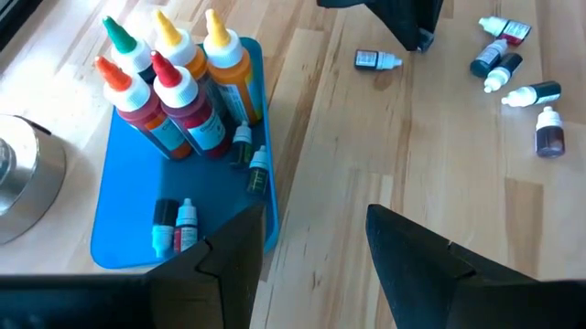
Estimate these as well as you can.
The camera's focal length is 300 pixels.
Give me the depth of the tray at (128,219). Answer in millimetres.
230 mm
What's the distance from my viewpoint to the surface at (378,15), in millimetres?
300 mm
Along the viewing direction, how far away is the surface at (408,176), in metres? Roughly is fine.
0.27 m
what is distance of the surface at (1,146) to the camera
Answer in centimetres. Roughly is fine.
27 cm
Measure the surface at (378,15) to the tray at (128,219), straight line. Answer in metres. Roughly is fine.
0.30 m
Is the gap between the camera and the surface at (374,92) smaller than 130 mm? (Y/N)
N
